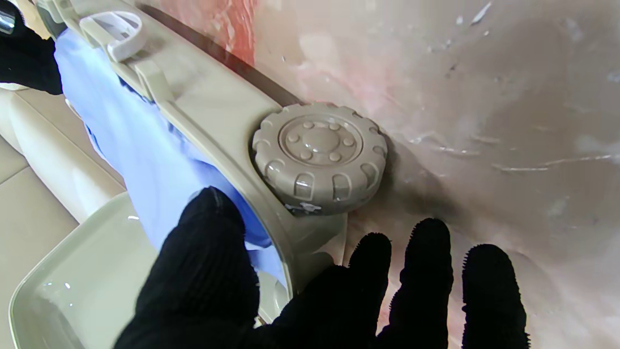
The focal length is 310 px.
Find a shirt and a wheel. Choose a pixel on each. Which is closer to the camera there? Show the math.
Shirt: pixel (142, 147), depth ≈ 15.1 cm
Wheel: pixel (320, 155), depth ≈ 11.3 cm
Depths: 11.3 < 15.1
Answer: wheel
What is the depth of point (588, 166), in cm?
9.1
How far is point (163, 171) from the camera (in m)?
0.146
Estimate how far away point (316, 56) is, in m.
0.144
